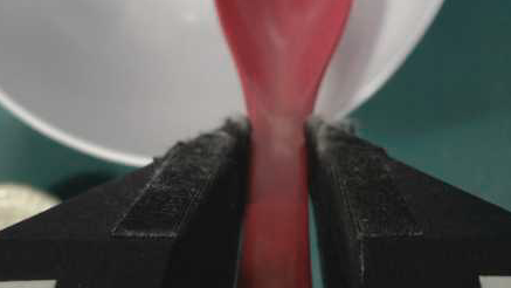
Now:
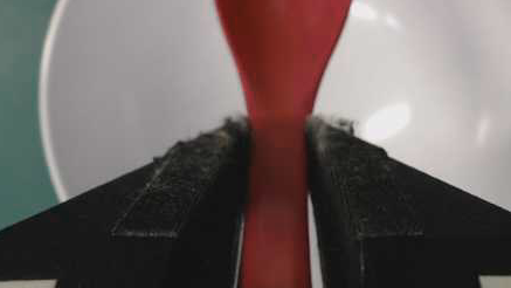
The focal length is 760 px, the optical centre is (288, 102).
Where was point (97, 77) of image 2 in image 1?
out of view
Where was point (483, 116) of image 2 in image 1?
out of view
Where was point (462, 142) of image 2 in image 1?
out of view
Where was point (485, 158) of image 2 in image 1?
out of view
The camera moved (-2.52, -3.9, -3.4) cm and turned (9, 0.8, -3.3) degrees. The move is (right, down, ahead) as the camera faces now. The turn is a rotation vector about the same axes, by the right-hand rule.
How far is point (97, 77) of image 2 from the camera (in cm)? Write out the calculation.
In image 1: out of view, so can't triangulate
Estimated depth ≈ 25.0 cm
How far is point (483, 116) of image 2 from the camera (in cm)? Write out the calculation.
In image 1: out of view, so can't triangulate
Estimated depth ≈ 24.4 cm
